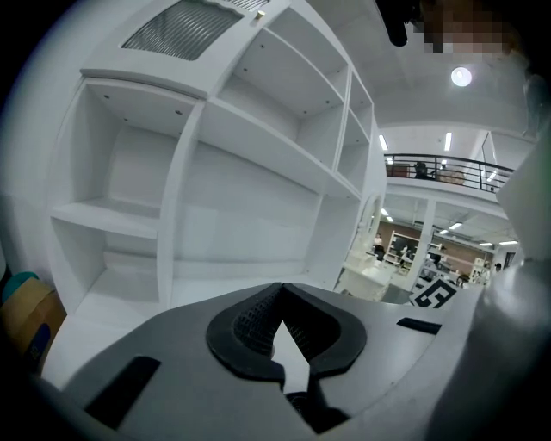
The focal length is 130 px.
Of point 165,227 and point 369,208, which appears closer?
point 165,227

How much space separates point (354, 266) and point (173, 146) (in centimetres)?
150.5

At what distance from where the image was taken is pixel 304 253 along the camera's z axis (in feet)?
2.568

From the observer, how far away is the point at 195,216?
1.345ft

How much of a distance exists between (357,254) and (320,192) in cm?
91.4

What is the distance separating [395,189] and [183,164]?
4.330 meters

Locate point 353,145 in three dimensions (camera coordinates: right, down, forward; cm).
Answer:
(42.0, -42.5, 61.1)

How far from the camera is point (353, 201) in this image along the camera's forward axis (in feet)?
2.004

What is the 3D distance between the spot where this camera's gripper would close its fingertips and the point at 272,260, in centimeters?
55.8

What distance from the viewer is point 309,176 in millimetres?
476

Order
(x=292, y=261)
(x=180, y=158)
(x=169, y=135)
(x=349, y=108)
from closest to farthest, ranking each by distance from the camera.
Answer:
(x=180, y=158), (x=169, y=135), (x=349, y=108), (x=292, y=261)

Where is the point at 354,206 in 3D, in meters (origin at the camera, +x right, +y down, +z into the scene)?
(0.385, -0.074, 0.604)

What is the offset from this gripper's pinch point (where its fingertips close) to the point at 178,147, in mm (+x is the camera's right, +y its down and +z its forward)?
(-171, -173, 55)

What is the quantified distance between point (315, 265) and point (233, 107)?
2.549ft

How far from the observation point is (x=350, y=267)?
3.564ft

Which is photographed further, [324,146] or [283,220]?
[283,220]

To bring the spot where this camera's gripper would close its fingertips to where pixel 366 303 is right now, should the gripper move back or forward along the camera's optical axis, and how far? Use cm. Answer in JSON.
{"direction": "back", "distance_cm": 4.6}

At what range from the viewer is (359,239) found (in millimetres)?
1262

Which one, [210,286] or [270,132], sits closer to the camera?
[270,132]

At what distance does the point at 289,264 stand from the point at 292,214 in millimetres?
286

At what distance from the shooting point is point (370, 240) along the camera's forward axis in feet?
5.037

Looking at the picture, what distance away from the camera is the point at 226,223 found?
0.483m

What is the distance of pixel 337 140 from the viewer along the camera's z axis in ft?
1.278

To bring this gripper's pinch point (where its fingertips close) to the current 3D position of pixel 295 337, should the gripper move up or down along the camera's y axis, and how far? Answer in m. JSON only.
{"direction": "down", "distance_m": 0.040}

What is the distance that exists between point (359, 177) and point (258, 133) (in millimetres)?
557

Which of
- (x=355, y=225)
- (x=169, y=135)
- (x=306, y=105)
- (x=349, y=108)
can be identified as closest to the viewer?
(x=169, y=135)

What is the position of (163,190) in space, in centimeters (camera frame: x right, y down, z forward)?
(-36.6, -9.6, 32.9)
